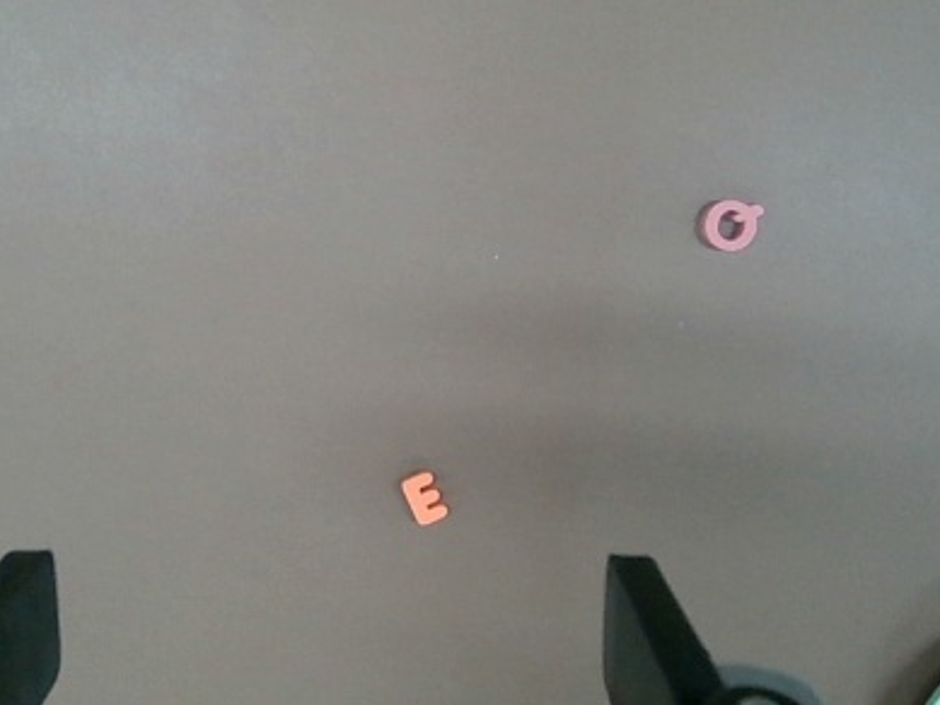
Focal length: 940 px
Estimate the left/right move needed to align the gripper with the orange letter. Report lengths in millimeters. Number only. Count right as positive.
30
What's the forward offset of the orange letter from the fingertips along the tool axis (millimeters)? Number only.
426
